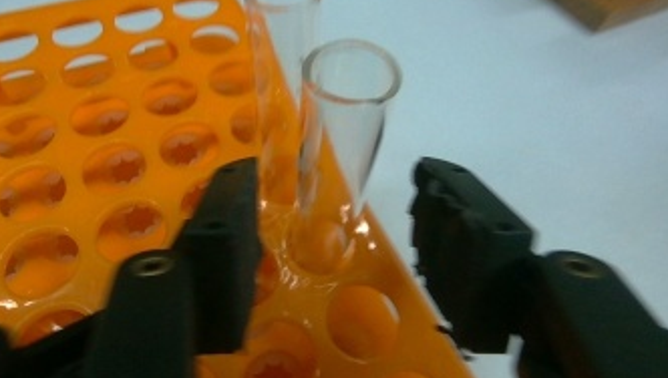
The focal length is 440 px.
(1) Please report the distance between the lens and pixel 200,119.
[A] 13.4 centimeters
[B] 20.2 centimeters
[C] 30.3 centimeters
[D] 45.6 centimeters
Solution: A
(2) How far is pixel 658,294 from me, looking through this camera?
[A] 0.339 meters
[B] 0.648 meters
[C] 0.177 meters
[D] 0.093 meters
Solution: C
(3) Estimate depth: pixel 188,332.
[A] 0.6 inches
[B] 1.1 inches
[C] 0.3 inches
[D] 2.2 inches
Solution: D
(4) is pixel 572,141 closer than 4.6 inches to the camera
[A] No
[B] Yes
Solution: A
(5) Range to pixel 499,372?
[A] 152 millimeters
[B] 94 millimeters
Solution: A
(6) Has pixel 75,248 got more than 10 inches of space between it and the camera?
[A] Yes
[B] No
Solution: B
